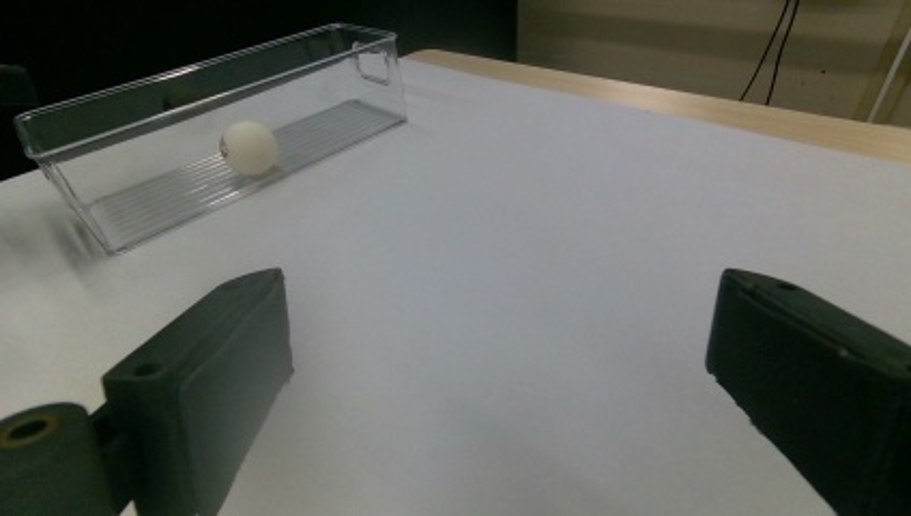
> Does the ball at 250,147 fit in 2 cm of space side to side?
no
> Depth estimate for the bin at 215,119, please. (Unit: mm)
~304 mm
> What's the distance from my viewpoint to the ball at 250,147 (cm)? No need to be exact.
~33 cm
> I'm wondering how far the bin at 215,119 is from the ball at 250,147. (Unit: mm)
~29 mm
